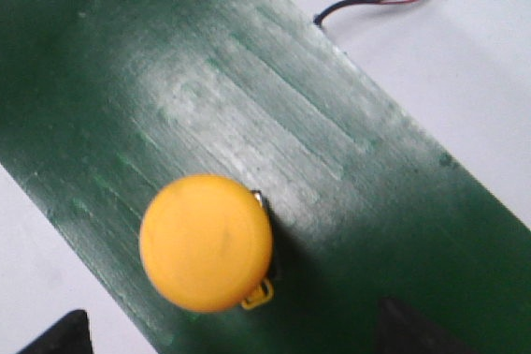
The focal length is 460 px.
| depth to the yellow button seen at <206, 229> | 13 centimeters |
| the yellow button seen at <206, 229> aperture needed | 4 centimeters |
